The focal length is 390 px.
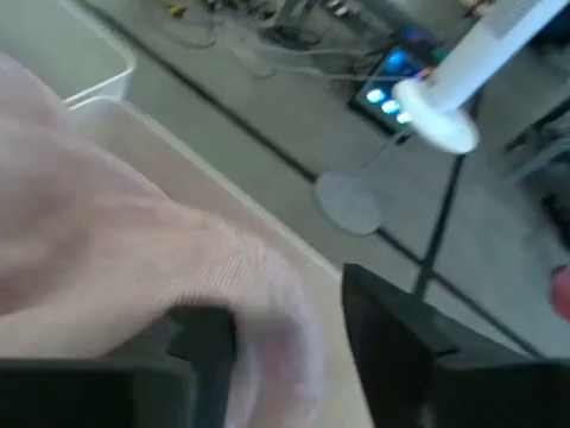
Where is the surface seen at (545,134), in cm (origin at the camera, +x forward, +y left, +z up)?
(281.5, -179.9, 54.8)

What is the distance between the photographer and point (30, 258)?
123 millimetres

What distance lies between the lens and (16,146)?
0.426 ft

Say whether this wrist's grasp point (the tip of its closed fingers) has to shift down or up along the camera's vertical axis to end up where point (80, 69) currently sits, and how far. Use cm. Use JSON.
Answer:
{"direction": "up", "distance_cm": 17.1}

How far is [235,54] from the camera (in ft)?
7.467

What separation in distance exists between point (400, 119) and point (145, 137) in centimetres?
229.3

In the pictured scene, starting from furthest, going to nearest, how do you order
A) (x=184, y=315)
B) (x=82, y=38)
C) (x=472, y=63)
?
(x=472, y=63) > (x=82, y=38) > (x=184, y=315)

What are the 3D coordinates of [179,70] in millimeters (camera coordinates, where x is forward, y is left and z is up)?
(1974, 556, 753)

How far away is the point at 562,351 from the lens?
6.891 feet

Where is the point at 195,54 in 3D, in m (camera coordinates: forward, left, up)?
(2.110, 0.506, 0.896)

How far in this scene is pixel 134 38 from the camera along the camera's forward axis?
1.961 metres

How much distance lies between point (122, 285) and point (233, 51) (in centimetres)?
242.0

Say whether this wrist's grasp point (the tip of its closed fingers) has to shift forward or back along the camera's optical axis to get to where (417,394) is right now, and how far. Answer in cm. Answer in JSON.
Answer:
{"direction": "back", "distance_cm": 4.3}

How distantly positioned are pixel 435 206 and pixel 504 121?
1.670 meters

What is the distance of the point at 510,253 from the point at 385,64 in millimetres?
1337

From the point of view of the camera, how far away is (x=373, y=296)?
83 mm

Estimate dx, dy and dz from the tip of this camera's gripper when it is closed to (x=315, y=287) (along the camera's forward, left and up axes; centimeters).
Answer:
(24.3, -2.6, -4.8)

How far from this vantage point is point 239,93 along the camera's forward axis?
6.865 feet

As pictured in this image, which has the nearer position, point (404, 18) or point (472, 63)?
point (472, 63)

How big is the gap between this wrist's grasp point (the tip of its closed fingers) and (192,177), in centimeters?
26.3

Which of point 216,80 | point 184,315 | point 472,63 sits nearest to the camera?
point 184,315

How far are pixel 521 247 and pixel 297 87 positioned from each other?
5.564 ft

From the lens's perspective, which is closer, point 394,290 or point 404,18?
point 394,290

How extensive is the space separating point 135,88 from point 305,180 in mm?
938

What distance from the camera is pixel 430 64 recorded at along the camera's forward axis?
2.206 m

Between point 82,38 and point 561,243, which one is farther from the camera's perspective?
point 561,243

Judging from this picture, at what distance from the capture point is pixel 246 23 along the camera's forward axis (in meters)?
2.526
